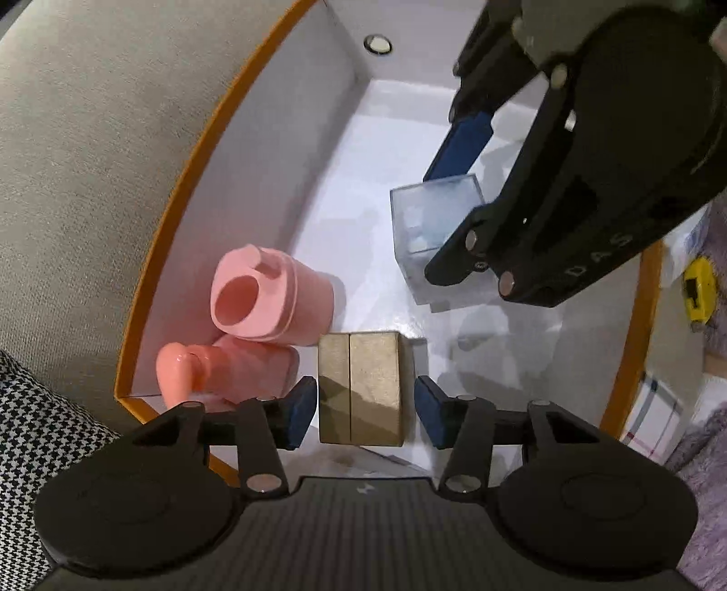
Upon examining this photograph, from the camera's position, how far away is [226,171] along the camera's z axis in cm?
16.9

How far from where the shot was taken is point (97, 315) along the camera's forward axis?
186 millimetres

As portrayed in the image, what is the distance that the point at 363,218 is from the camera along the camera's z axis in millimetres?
230

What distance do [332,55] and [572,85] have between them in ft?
0.69

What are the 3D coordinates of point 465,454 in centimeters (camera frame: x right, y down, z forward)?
(2.1, 3.6, 6.9)

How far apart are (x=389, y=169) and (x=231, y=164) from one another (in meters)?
0.11

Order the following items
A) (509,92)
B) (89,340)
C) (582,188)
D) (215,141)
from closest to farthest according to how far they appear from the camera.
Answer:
(582,188) → (509,92) → (215,141) → (89,340)

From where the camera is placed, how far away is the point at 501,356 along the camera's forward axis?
19.9 centimetres

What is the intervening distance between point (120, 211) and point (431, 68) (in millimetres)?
258

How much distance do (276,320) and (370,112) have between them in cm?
18.2

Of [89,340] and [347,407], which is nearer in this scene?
[347,407]

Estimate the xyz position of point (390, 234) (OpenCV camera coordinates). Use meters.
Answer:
(0.012, -0.042, 0.225)

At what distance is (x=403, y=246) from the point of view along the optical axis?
161 mm

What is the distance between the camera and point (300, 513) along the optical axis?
5.1 centimetres

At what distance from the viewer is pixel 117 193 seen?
0.590 ft

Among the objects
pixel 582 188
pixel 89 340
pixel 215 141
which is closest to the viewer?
pixel 582 188

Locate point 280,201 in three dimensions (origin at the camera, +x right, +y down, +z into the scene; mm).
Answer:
(-64, -66, 221)

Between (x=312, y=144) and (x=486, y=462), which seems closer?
(x=486, y=462)

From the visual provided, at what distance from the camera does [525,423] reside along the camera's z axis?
8.5 centimetres

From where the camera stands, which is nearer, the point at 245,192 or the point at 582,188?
the point at 582,188

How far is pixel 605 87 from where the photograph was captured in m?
0.05

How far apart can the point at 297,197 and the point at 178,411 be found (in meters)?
0.19

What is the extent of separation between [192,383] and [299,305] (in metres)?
0.07
